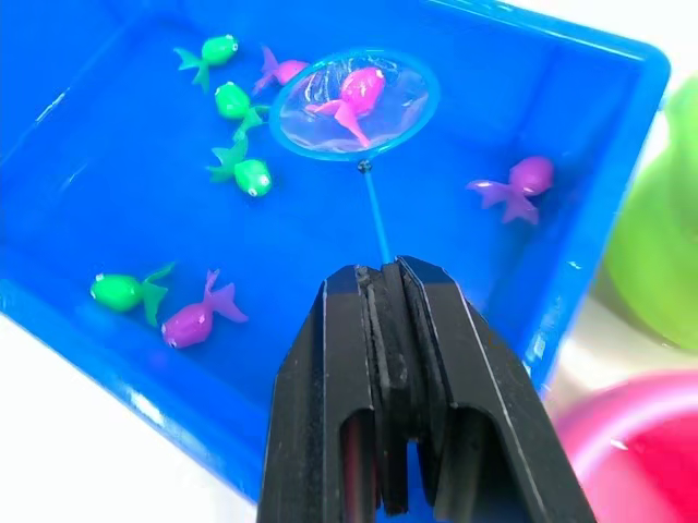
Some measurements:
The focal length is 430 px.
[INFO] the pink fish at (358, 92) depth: 19 cm.
